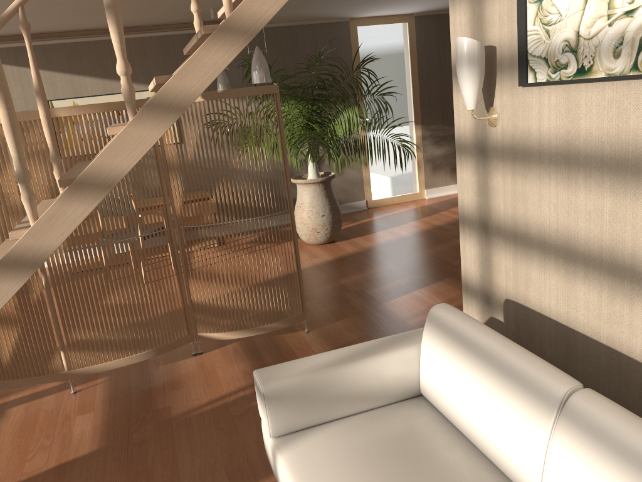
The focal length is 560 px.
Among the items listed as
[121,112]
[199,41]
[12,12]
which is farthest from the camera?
[121,112]

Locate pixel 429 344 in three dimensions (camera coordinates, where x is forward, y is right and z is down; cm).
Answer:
(209, 41, 39)

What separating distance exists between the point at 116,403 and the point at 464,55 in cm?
257

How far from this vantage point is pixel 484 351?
5.88 feet

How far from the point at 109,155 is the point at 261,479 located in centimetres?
148

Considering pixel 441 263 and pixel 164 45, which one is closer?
pixel 441 263

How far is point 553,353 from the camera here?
2.15m

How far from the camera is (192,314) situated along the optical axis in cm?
359

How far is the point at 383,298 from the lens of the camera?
4.26m

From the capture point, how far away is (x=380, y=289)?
446 cm

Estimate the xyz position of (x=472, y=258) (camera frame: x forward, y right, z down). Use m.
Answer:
(2.58, 0.70, 0.08)

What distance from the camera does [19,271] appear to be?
2073 mm

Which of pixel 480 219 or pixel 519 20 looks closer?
pixel 519 20

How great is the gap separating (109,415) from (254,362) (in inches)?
34.4

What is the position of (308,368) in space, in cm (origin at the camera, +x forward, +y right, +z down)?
(208, -5, 48)

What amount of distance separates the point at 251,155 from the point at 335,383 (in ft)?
16.7

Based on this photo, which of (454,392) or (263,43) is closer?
(454,392)

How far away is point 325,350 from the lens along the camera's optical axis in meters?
3.51

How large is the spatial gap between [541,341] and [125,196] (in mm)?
2342

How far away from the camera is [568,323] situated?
2.04m

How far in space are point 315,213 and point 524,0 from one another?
3934mm

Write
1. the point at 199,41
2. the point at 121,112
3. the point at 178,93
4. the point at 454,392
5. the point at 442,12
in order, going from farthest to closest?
the point at 442,12, the point at 121,112, the point at 199,41, the point at 178,93, the point at 454,392

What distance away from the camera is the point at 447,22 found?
23.8ft
